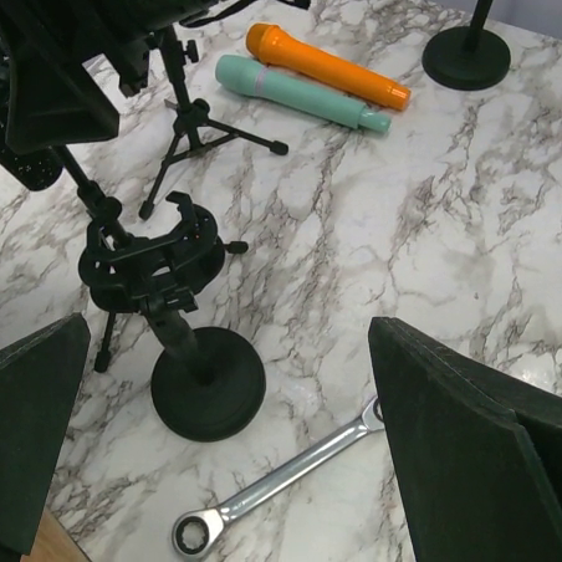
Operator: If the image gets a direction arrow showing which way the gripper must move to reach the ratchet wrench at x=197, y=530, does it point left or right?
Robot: left
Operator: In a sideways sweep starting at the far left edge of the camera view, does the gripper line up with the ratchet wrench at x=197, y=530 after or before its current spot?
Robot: before
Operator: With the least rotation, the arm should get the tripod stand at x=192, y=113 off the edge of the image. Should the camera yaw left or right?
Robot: right
